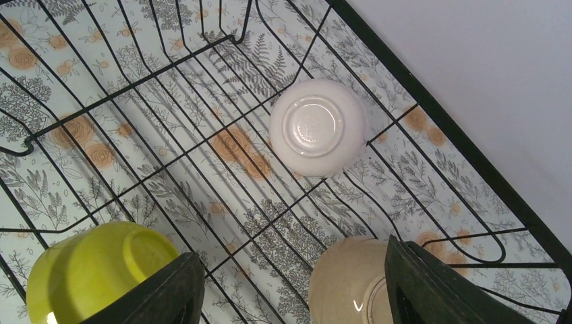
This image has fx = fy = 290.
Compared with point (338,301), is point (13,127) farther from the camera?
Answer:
Yes.
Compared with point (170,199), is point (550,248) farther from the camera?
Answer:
No.
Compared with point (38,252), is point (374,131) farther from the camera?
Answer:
Yes.
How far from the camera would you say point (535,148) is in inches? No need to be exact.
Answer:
About 14 inches.
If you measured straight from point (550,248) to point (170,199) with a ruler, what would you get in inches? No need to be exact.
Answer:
About 14 inches.
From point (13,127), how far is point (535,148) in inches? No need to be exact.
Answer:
About 23 inches.
